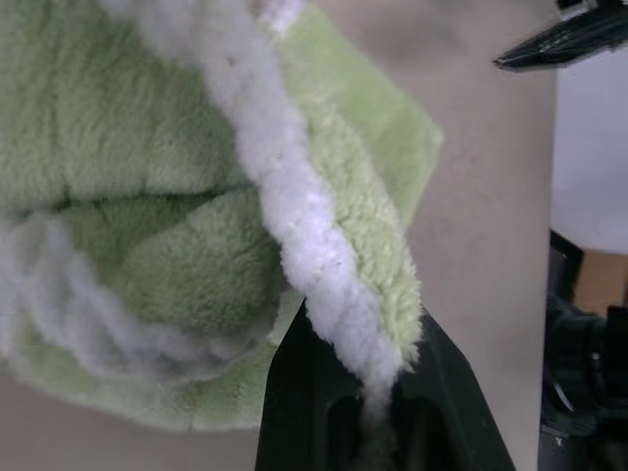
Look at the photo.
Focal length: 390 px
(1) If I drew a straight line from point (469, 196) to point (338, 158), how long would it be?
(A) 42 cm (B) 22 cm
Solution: (B) 22 cm
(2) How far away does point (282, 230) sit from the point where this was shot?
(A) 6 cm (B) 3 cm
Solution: (A) 6 cm
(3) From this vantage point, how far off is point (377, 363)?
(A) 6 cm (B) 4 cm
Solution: (A) 6 cm
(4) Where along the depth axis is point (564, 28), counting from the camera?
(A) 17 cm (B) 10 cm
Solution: (A) 17 cm
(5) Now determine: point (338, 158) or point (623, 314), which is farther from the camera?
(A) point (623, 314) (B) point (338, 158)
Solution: (A) point (623, 314)
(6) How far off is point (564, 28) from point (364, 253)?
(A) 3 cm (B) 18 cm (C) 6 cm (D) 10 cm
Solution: (B) 18 cm
